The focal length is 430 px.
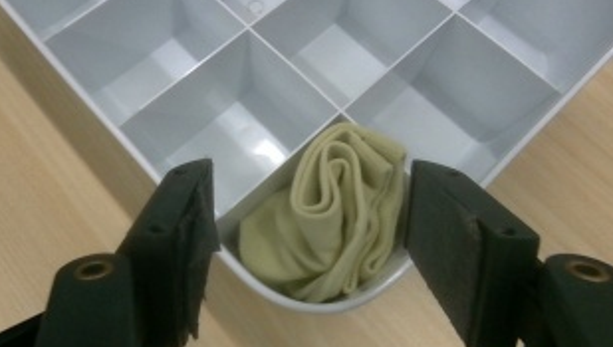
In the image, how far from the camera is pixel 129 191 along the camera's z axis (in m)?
0.23

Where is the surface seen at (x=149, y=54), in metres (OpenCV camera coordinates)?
(-0.097, -0.074, 0.257)

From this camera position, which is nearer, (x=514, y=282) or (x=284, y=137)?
(x=514, y=282)

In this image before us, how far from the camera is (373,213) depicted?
179 mm

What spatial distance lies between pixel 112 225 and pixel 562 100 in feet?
0.72

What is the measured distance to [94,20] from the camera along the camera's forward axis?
21.2 centimetres

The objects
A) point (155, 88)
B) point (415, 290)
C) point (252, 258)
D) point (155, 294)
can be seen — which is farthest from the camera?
point (155, 88)

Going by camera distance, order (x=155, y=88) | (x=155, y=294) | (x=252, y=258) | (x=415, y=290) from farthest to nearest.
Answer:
(x=155, y=88) → (x=415, y=290) → (x=252, y=258) → (x=155, y=294)

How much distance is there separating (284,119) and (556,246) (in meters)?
0.16

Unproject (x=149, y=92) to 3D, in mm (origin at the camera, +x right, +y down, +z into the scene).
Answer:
(-94, -49, 250)

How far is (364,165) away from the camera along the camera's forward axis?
0.582ft

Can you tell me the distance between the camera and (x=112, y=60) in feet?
0.78

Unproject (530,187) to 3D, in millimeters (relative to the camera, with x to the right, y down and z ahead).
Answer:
(123, 7, 249)

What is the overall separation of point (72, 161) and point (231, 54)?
113mm

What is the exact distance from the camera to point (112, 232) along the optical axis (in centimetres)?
22.5

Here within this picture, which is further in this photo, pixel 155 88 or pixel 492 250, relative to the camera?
pixel 155 88

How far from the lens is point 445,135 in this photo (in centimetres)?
25.4

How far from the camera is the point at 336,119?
0.19 metres

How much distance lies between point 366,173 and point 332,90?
9.4 centimetres

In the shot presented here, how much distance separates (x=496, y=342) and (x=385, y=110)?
19.1 cm

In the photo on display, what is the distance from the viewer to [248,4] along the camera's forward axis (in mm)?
274

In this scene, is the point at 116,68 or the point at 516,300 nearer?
the point at 516,300

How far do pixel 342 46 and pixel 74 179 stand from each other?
177 mm
